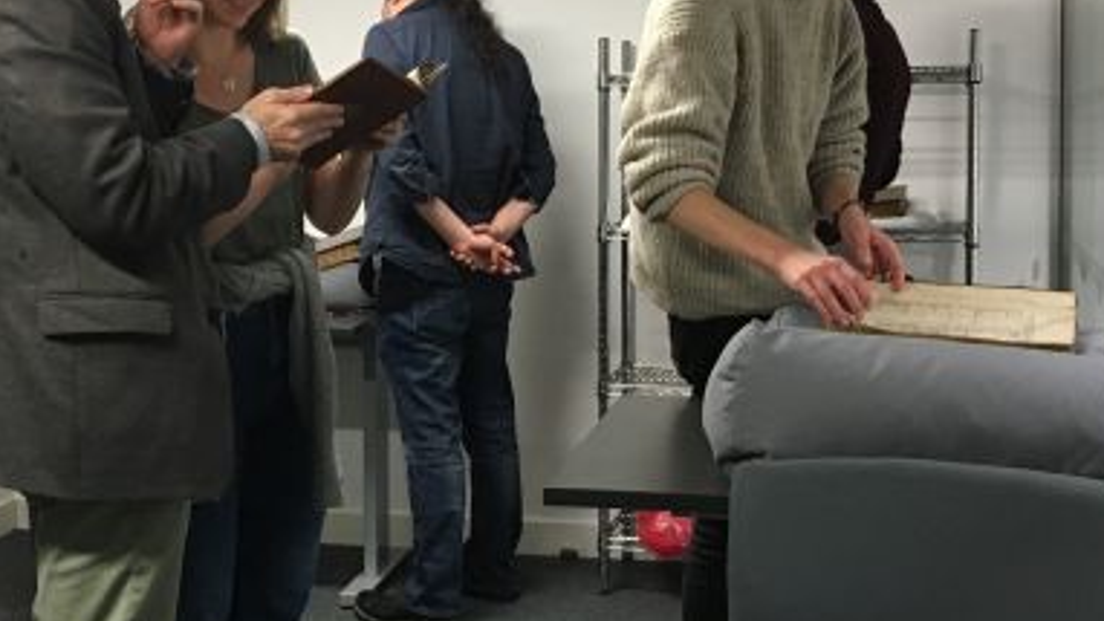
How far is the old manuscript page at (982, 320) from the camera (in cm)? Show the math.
Opposite edges: (870, 306), (1076, 321)
Actual span ≈ 24.3 cm
Span in pixels = sqrt((1076 - 870)^2 + (321 - 306)^2) = 207 px
Focal length ≈ 1760 px
Depth = focal length * actual span / span in pixels = 1760 * 24.3 / 207 = 206.6 cm
